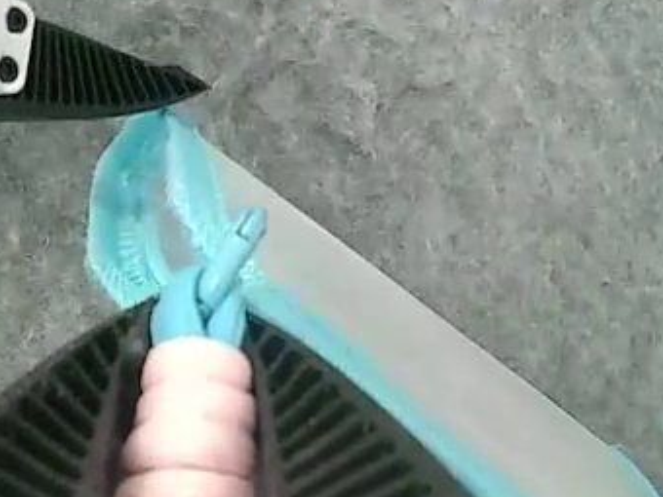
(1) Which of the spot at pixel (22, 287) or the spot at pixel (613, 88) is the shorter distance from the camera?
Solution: The spot at pixel (22, 287)
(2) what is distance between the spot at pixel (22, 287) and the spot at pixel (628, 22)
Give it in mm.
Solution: 256 millimeters
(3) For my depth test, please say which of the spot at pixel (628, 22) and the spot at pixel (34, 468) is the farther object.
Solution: The spot at pixel (628, 22)
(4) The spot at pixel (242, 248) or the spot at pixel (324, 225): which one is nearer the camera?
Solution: The spot at pixel (242, 248)
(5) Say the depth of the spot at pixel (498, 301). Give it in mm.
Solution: 330 millimeters
